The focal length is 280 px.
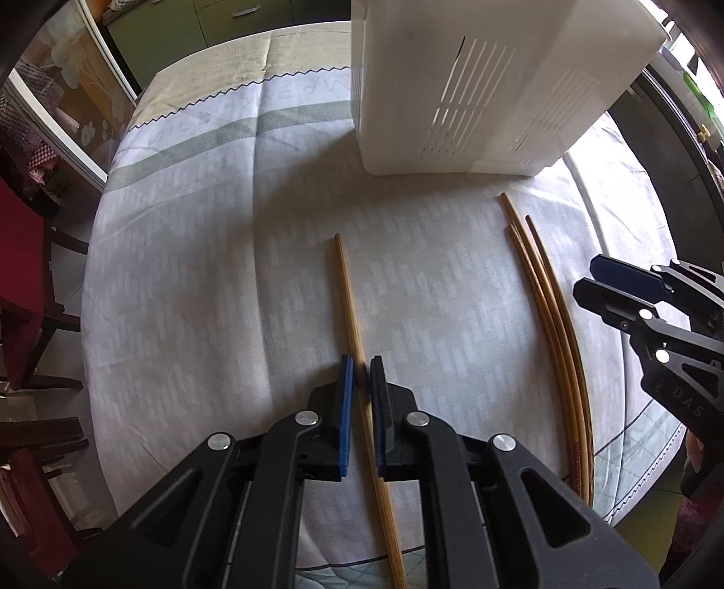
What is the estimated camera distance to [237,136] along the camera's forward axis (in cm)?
15.6

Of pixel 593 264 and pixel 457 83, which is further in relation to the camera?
pixel 593 264

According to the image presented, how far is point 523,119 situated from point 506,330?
113 mm

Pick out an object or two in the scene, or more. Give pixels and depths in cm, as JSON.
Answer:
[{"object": "single chopstick", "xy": [350, 295], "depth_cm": 13.5}, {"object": "cloth-covered bench", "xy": [181, 295], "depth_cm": 13.2}, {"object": "white utensil holder", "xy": [489, 91], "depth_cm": 8.5}]

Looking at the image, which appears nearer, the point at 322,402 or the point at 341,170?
the point at 322,402

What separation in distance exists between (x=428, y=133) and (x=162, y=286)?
0.544 ft

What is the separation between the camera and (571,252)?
150 mm

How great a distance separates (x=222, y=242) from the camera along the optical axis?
0.140 metres

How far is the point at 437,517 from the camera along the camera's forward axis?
0.040m

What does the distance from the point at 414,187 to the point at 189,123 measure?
0.185 m

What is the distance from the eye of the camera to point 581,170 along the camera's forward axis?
168mm

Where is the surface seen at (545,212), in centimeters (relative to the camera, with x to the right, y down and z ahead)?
(12.7, -5.8, 15.4)

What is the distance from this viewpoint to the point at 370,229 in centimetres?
14.4

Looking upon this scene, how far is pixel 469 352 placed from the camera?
133mm

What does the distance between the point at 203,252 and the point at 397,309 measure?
11.1 cm

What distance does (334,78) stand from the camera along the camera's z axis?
173 millimetres

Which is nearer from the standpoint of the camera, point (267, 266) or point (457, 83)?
point (457, 83)

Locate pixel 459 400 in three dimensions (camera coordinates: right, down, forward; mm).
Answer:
(50, 52, 128)
